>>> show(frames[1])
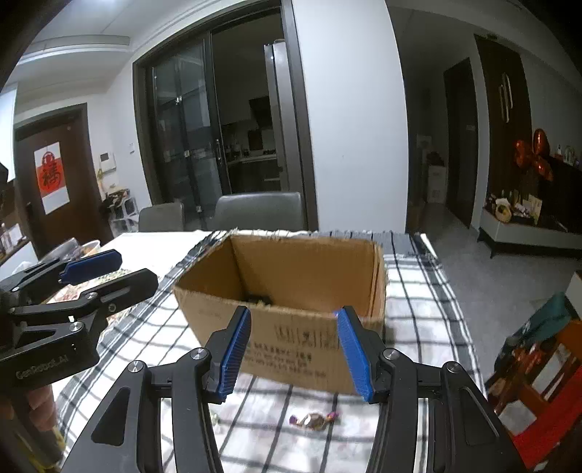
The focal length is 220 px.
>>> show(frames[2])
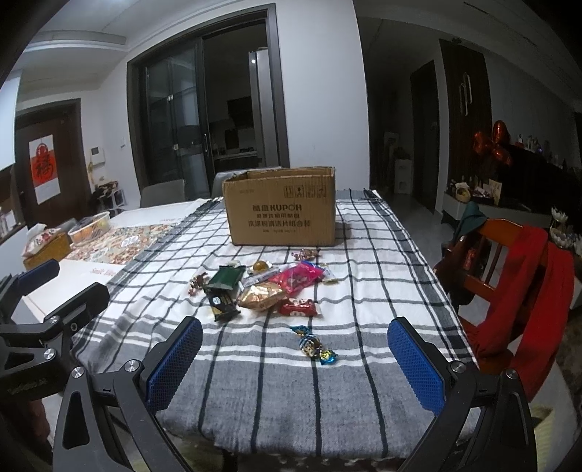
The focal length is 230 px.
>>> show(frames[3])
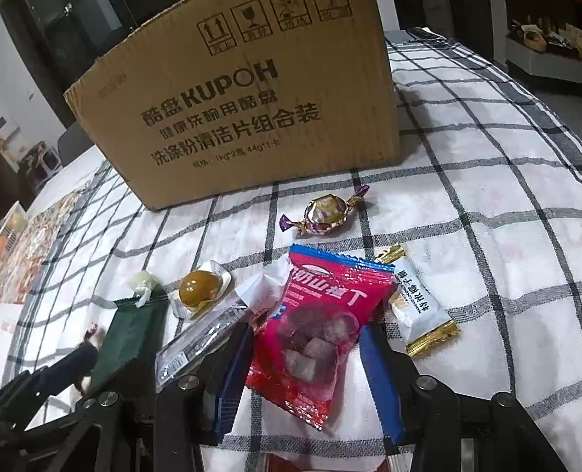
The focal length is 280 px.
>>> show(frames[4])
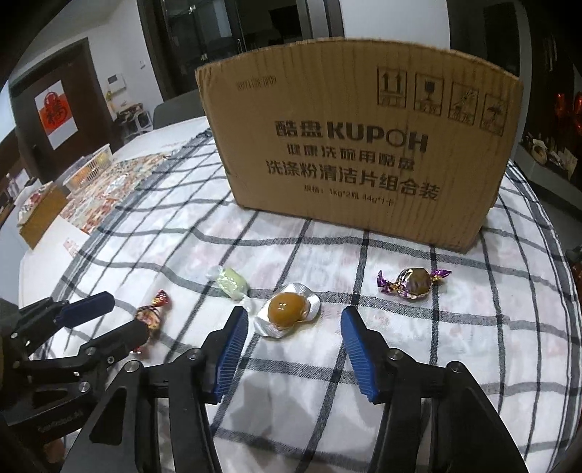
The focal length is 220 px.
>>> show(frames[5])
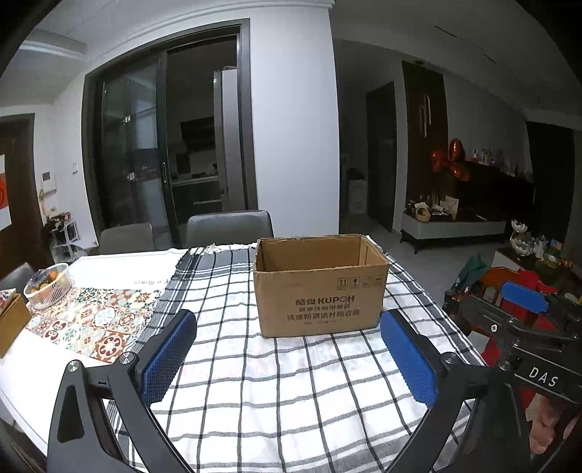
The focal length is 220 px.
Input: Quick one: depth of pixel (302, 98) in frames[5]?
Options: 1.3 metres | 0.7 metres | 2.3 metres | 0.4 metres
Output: 1.3 metres
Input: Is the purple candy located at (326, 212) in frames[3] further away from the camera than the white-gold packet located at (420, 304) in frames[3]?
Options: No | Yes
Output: Yes
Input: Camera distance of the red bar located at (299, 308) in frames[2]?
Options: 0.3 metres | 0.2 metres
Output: 0.3 metres
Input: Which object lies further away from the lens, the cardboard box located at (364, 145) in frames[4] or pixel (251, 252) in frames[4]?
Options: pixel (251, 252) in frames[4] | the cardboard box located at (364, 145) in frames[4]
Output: pixel (251, 252) in frames[4]
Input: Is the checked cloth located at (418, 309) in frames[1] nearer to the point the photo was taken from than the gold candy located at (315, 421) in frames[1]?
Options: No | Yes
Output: No
